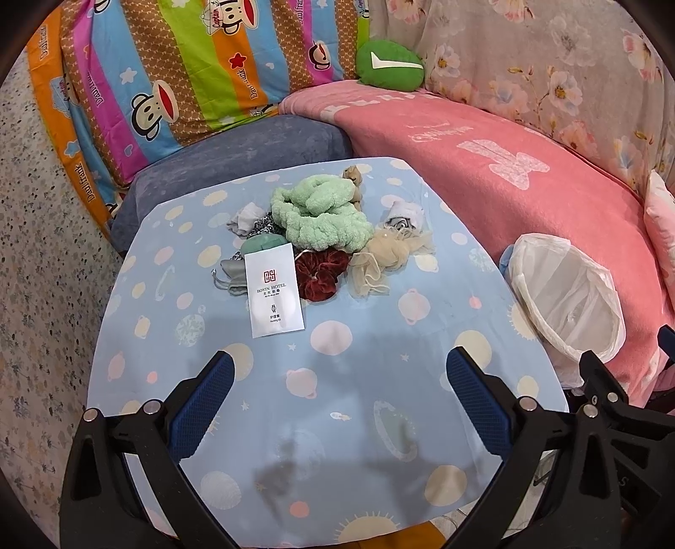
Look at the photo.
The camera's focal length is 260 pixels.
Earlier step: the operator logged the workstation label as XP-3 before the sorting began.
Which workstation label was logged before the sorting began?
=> XP-3
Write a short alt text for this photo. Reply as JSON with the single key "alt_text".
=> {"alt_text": "Two dark gripper fingers in front of a blue planet-patterned table holding a pile of scrunchies and a white packet, with a pink-covered bed or sofa behind."}
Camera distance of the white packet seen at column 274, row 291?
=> 316 millimeters
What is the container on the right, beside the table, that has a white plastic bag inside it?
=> A lined trash bin
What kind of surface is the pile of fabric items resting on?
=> They are on a table with a light blue cover patterned with planets and dots.
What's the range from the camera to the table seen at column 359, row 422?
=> 232 millimeters
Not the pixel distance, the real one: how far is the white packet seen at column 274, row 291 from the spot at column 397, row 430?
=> 216 millimeters
